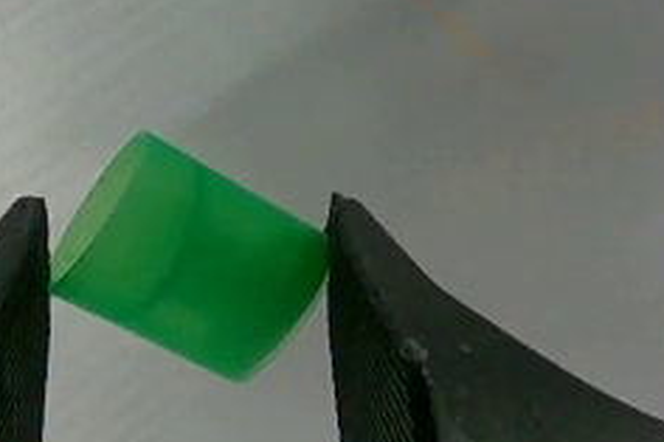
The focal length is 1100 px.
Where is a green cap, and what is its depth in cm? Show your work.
Position in the image: (173, 254)
Edge pixels: (146, 340), (236, 184)
Apparent size = √((236 - 146)² + (340 - 184)²) = 180 px
Physical size ≈ 2.5 cm
Distance = focal length · physical size / apparent size = 1100 · 2.5 / 180 = 15.3 cm
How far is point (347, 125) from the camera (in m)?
0.20
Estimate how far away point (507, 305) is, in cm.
20.6
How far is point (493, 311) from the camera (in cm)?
20.6
